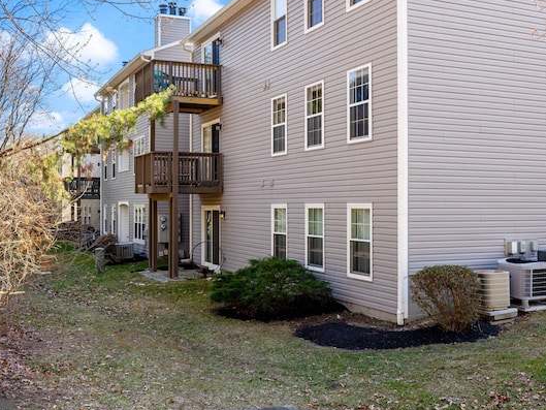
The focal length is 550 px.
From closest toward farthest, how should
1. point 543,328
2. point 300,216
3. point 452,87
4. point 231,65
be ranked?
point 543,328 < point 452,87 < point 300,216 < point 231,65

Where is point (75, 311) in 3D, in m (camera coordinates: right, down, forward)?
(-4.22, 2.28, 11.78)

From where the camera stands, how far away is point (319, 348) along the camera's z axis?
8997 mm

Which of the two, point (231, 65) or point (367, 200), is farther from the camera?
point (231, 65)

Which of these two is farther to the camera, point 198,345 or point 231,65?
point 231,65

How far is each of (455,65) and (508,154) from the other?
216 cm

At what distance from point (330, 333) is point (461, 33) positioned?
20.6 feet

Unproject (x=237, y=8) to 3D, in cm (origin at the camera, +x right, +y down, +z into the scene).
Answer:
(-104, -579, 1621)

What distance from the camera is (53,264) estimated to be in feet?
25.7

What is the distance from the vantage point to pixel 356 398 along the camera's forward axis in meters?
6.47

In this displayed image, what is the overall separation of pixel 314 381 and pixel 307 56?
27.1 feet

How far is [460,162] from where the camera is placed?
10.7m

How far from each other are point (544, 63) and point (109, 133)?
9.24 meters

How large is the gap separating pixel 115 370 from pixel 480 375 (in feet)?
15.2

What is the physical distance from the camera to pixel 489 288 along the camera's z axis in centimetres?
976

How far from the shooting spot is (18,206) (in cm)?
594

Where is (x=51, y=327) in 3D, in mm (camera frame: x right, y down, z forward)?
(-3866, 2140, 9578)

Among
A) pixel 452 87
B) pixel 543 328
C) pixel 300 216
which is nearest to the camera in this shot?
pixel 543 328

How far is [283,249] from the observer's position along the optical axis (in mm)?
14104

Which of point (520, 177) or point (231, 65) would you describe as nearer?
point (520, 177)

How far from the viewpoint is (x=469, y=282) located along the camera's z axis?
9.02 metres

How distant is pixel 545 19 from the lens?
11623mm

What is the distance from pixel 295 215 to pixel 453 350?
6.04 m
